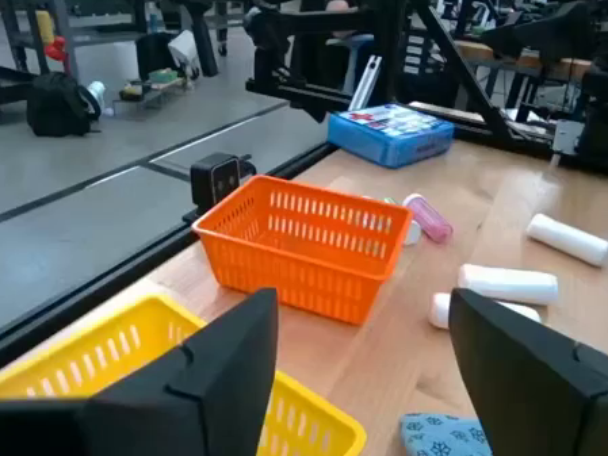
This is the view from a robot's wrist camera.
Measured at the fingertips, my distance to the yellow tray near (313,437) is 131 mm.
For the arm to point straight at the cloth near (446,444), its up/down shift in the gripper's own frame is 133 mm down.
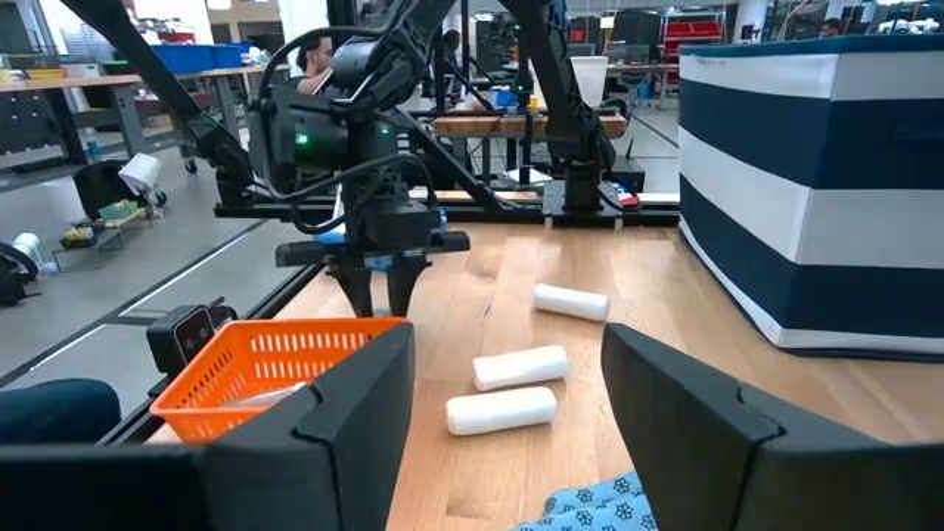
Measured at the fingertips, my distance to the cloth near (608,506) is 187 mm.
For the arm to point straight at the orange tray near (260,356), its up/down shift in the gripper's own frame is 152 mm down.
